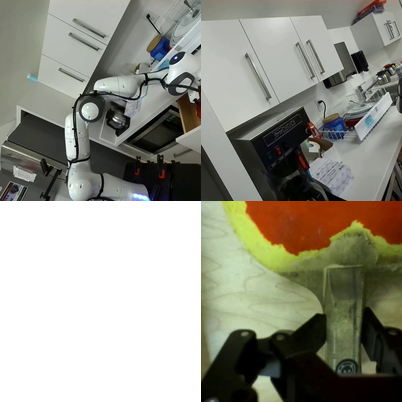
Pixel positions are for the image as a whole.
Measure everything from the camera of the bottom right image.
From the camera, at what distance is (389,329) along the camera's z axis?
5.17 inches

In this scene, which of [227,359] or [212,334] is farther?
[212,334]

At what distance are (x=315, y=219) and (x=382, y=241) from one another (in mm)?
40

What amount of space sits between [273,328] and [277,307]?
0.018 m

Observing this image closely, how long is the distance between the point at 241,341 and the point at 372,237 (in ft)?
0.294

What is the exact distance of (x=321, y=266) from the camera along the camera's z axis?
0.457 ft

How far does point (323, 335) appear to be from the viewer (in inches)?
5.57

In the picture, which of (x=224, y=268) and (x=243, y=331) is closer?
(x=243, y=331)

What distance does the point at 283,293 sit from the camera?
0.178 metres

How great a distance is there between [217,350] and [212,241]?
86mm

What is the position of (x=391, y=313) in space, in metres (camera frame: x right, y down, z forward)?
(0.074, 0.010, 0.193)

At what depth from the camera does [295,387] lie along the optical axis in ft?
0.308

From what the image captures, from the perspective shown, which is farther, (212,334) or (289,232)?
(212,334)

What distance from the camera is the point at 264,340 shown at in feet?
0.393

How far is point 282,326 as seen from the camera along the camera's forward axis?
187mm

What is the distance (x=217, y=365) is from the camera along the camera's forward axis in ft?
0.324

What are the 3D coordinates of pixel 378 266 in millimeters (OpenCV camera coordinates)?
(46, -21, 140)

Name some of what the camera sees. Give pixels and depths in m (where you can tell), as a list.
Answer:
- drawer (243, 315): 0.180 m
- round dark emblem (346, 366)
- paddle (352, 210): 0.123 m
